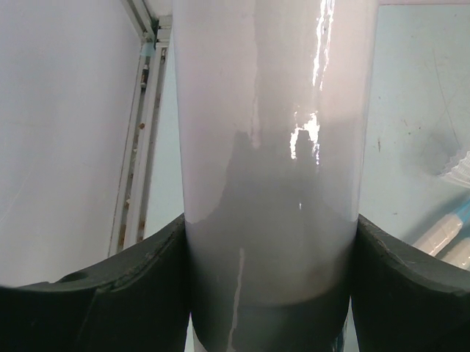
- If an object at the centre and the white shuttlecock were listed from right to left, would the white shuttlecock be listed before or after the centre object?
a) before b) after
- a)
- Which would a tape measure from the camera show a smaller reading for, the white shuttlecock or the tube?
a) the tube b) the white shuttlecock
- a)
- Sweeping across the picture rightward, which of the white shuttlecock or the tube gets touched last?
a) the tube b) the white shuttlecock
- b)
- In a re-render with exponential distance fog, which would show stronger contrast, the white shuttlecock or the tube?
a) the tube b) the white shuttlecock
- a)
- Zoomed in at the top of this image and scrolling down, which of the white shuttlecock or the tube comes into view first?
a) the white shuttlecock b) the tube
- b)
